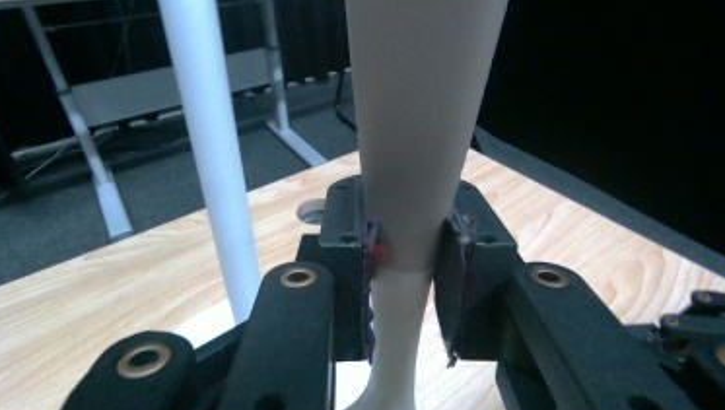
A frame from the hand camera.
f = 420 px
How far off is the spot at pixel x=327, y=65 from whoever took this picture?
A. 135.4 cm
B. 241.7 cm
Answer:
B
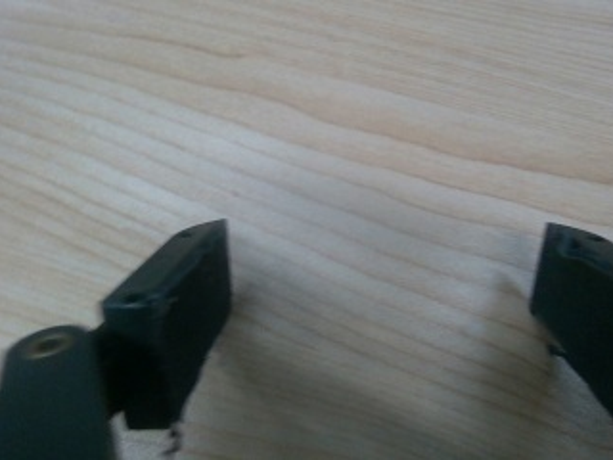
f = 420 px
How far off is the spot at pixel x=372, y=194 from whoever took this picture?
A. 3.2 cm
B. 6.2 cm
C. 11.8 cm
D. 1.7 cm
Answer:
C
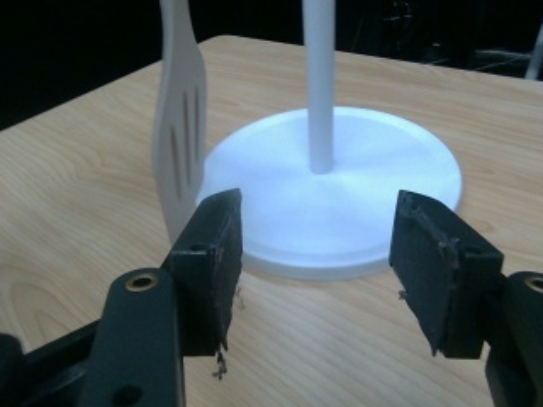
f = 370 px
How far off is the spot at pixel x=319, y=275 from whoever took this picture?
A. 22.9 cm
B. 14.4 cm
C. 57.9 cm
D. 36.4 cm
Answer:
A
